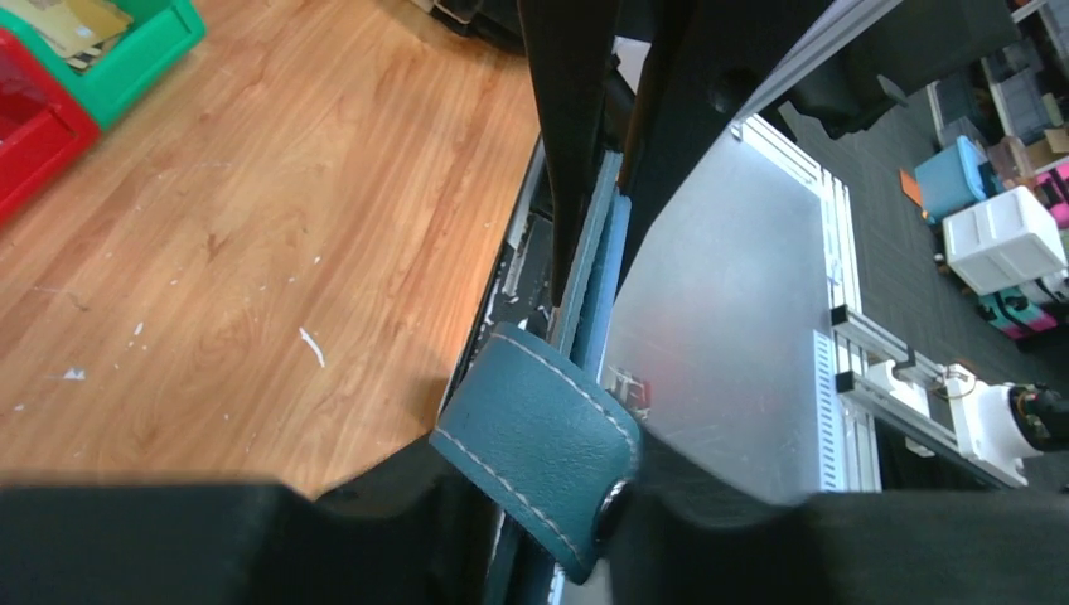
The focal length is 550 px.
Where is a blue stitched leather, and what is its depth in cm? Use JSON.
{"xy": [536, 434], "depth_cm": 8.2}
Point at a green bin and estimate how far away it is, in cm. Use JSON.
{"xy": [165, 32], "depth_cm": 38.4}
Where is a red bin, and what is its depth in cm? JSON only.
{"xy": [49, 131], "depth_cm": 32.6}
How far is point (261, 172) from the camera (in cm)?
41.9
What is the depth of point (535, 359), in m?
0.09
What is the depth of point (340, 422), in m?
0.39
